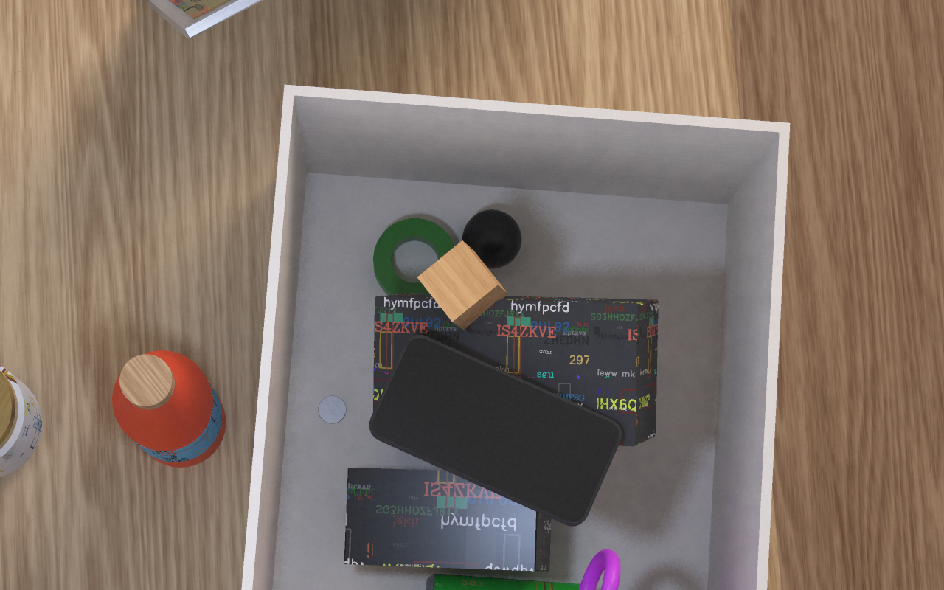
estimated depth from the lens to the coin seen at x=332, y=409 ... 1.6m
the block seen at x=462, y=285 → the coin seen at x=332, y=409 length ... 0.2m
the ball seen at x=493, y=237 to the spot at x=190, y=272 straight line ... 0.2m
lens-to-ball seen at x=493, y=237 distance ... 1.6m
